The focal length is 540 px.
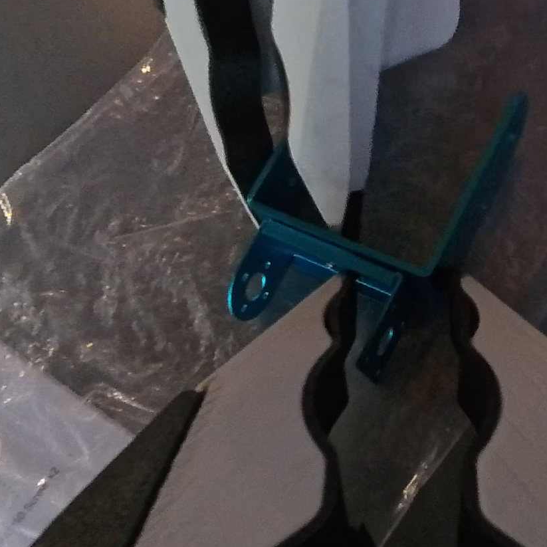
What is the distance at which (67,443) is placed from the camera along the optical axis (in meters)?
0.17

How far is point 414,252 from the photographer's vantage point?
0.16 meters

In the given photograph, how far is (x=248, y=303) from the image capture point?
15.9 cm

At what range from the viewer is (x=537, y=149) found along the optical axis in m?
0.16

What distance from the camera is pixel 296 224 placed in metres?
0.15

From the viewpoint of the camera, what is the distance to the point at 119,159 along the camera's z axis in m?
0.21

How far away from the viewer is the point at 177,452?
8.5 centimetres
